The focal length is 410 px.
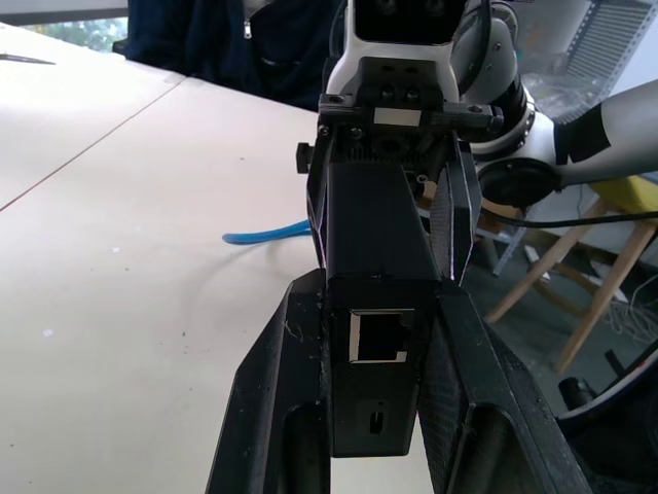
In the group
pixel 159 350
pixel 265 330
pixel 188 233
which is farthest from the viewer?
pixel 188 233

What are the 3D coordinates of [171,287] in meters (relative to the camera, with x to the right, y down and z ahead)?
(-0.117, 0.028, 0.300)

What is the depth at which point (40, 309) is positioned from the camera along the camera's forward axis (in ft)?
0.845

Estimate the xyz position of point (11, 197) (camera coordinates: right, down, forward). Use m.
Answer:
(-0.258, -0.043, 0.325)

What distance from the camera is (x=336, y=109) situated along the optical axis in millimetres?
141

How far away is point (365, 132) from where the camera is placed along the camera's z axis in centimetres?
15.1

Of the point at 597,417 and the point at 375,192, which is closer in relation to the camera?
the point at 375,192

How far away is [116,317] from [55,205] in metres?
0.142

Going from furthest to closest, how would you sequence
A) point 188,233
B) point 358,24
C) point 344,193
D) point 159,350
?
1. point 188,233
2. point 159,350
3. point 358,24
4. point 344,193

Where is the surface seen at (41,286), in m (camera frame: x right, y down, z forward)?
(-0.194, 0.024, 0.271)

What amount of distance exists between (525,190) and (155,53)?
728mm

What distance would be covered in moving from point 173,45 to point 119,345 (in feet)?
2.321

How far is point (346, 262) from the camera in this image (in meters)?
0.078

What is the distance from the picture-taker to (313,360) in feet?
0.213

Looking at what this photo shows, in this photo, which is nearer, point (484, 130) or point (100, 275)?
point (484, 130)

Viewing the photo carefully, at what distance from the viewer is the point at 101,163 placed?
1.334 feet

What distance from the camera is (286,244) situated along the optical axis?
0.374 metres

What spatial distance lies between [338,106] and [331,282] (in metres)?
0.087

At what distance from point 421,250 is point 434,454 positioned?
3.8 cm

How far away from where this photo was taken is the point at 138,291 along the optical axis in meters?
0.290

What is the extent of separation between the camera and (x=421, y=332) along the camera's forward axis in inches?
3.08

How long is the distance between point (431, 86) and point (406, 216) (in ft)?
0.243

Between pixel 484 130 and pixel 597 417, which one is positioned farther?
pixel 597 417
